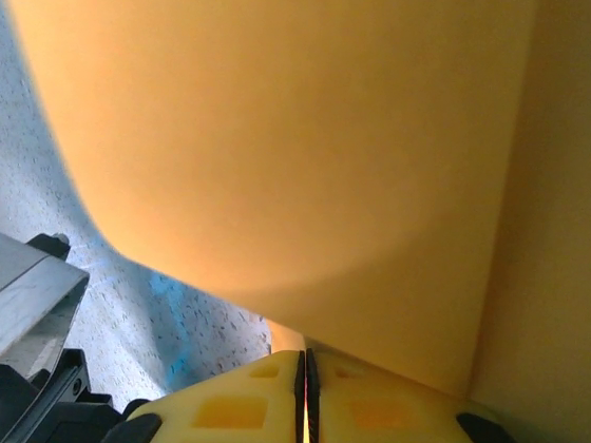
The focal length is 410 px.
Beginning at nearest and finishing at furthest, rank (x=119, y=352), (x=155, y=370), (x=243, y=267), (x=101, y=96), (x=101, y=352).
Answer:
(x=243, y=267), (x=101, y=96), (x=155, y=370), (x=119, y=352), (x=101, y=352)

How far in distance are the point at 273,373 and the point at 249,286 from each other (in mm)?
31

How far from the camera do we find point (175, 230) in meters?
0.127

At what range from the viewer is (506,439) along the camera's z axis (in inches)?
2.20

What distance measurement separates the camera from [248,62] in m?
0.078

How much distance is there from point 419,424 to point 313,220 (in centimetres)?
3.8

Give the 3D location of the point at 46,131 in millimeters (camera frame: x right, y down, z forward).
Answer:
(-124, -45, 206)

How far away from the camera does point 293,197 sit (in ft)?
0.266

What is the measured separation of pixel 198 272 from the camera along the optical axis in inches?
4.93

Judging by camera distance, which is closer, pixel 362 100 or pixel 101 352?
pixel 362 100

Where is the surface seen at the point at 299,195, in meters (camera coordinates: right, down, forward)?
(0.001, -0.005, 0.080)

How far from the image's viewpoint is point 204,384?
2.88 inches

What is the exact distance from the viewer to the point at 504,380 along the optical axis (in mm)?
61

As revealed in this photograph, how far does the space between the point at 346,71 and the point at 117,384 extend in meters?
0.265

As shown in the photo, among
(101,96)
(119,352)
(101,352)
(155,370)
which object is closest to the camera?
(101,96)

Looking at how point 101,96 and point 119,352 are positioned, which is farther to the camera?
point 119,352

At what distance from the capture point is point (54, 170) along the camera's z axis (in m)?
0.219

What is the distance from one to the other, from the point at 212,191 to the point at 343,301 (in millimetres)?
44

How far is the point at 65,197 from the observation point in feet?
0.712

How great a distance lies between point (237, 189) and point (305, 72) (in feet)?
0.111

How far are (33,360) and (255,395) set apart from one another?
65 mm

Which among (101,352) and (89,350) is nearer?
(101,352)

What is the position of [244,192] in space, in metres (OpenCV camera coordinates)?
(-0.011, -0.006, 0.093)
